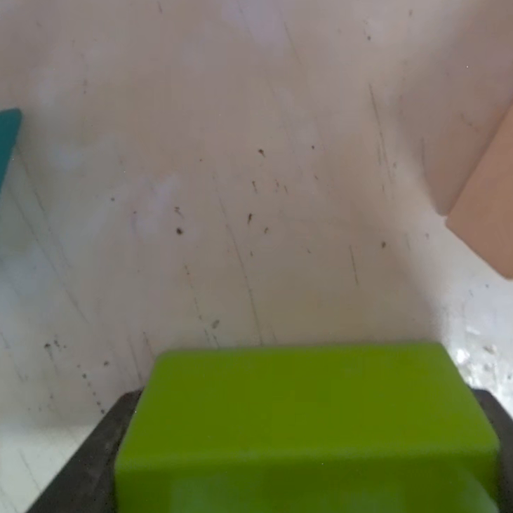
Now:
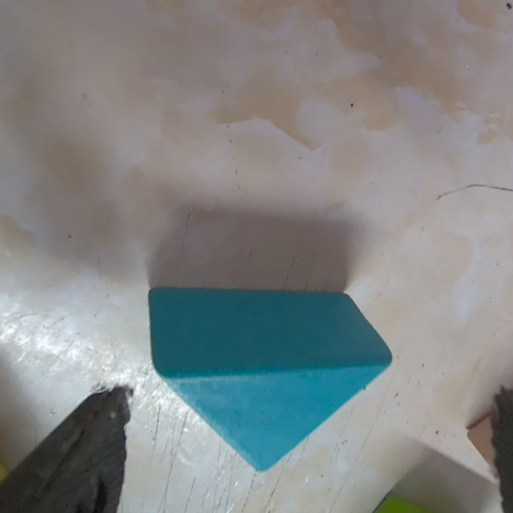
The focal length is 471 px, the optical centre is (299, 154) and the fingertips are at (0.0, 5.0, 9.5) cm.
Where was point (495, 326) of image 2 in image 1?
[356, 22]
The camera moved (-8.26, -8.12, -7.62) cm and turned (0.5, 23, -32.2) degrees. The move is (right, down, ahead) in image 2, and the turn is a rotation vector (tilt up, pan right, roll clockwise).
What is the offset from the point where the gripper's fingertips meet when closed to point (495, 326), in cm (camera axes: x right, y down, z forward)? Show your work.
Same point in image 1: (356, 22)
Lens distortion: small
With the camera's turn undone = (356, 22) rotated by (-0.5, -23, 32.2) degrees = (236, 24)
Disparity in y = 24 - 326 = -302 px
Pixels from centre = 24 - 154 = -130 px
Depth = (focal length * move down - pixels from centre * move ahead) / disparity = (471 * (-8.12) - (-130) * (-7.62)) / (-302) = (-3824.52 - 990.6) / (-302) = -4815.12 / (-302) = 15.9 cm
Right of the camera: about 6.6 cm
Down from the camera: about 5.4 cm
Offset = (right, down, depth) - fingertips = (6.6, 5.4, 15.9) - (0.0, 5.0, 9.5) = (6.6, 0.4, 6.4) cm
Between the fingers? no
